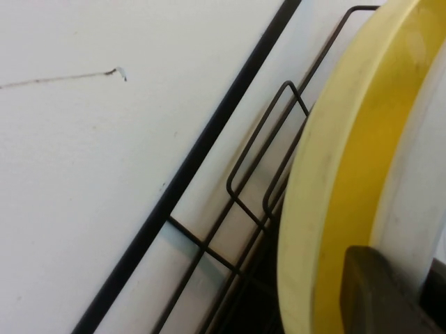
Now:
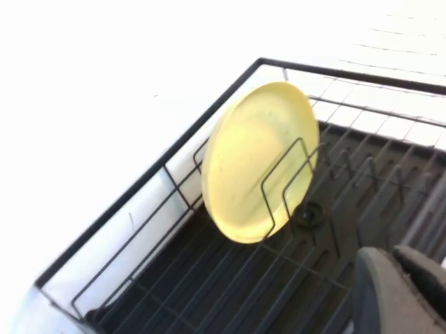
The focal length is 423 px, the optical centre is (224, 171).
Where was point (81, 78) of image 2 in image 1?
out of view
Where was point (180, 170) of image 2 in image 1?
[203, 212]
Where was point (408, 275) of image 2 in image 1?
on the gripper
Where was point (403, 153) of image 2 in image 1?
out of view
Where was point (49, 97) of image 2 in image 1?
out of view
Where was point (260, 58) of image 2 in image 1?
out of view
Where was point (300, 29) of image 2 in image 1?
out of view
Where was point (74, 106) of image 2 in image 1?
out of view
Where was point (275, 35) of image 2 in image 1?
out of view
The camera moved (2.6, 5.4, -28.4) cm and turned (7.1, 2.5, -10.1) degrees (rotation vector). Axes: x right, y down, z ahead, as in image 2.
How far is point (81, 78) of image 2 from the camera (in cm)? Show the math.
Same point in image 1: out of view, so can't triangulate
Depth by eye ~ 40.8 cm
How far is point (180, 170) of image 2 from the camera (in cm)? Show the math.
Same point in image 1: (203, 212)
Lens distortion: small
Without the rotation = (203, 212) rotated by (-7.1, -2.5, 10.1) degrees = (172, 260)
Parallax in y = 260 - 170 = 90 px
Pixels from centre = 260 - 171 = 89 px
Depth = (focal length * move down - pixels from centre * move ahead) / parallax = (423 * 5.4 - 89 * (-28.4)) / 90 = (2284.2 - (-2527.6)) / 90 = 4811.8 / 90 = 53.5 cm
